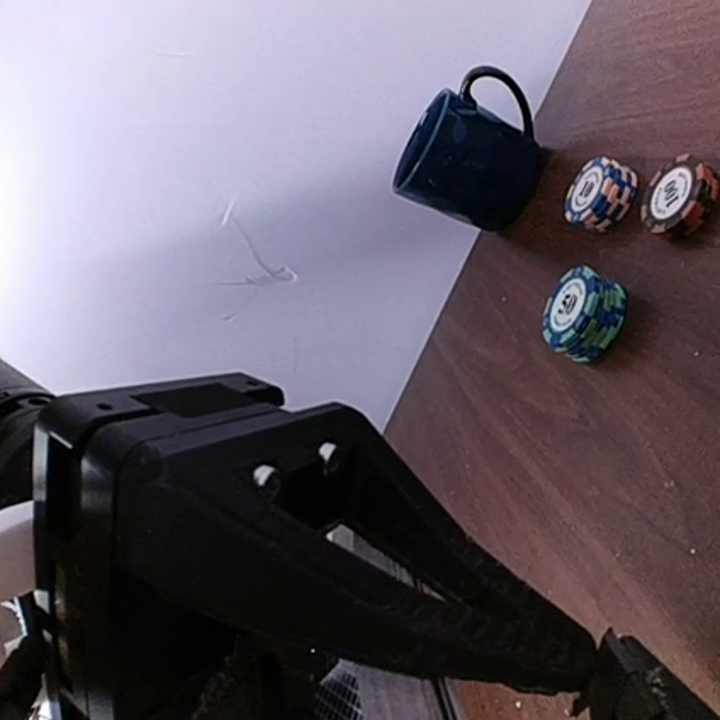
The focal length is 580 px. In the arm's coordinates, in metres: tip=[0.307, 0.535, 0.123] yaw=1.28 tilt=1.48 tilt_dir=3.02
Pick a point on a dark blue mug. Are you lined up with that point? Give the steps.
Dark blue mug: at (467, 165)
Spot straight below the gripper: (430, 672)
Offset right in the image ≈ 0.008 m
Offset up in the image ≈ 0.350 m
Image right, in the arm's axes = (cos(yaw), sin(yaw)) = (cos(1.28), sin(1.28)) = (0.287, 0.958)
Image up, in the arm's axes = (-sin(yaw), cos(yaw)) = (-0.958, 0.287)
Move = offset right × image right + offset up × image up = 0.008 × (0.287, 0.958) + 0.350 × (-0.958, 0.287) = (-0.333, 0.108) m
New position = tip + move = (0.307, 0.535) + (-0.333, 0.108) = (-0.026, 0.643) m
Distance to move = √((-0.333)² + 0.108²) = 0.350 m
Lined up (within 0.02 m)? 0.350 ≥ 0.02, so no
